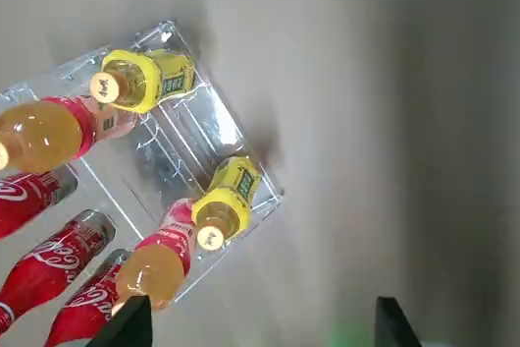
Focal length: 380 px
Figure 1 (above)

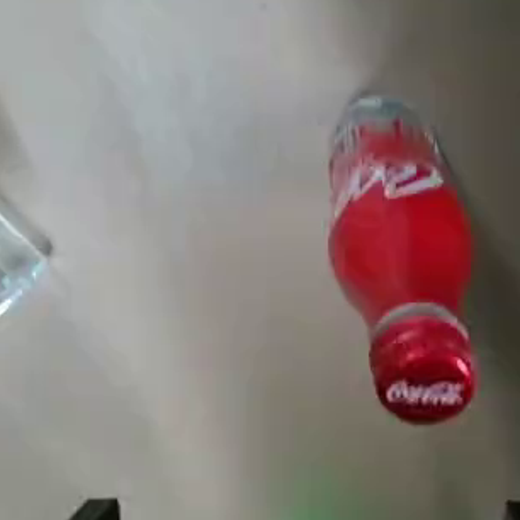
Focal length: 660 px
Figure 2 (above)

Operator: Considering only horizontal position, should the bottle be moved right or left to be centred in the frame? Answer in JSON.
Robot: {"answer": "left"}
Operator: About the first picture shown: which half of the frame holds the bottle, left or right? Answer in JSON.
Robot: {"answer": "left"}
